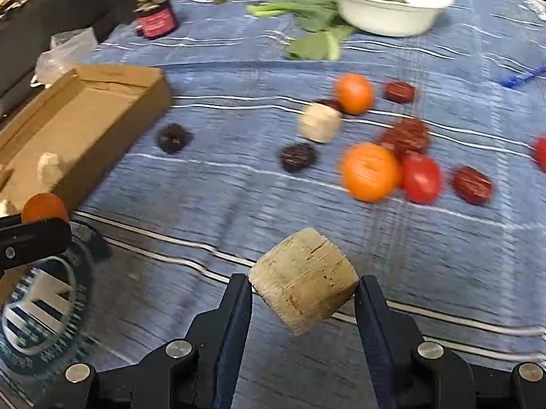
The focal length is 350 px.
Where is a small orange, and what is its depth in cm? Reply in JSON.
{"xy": [45, 205], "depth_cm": 14.4}
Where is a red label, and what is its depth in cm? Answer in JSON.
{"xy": [160, 23], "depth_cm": 44.8}
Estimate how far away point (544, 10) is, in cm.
39.0
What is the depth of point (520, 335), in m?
0.148
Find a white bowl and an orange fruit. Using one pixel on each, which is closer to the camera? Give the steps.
White bowl: pixel (372, 15), depth ~ 33.1 cm
Orange fruit: pixel (368, 167), depth ~ 20.5 cm
Comparison: 20.5 < 33.1
Answer: orange fruit
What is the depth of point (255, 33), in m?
0.406
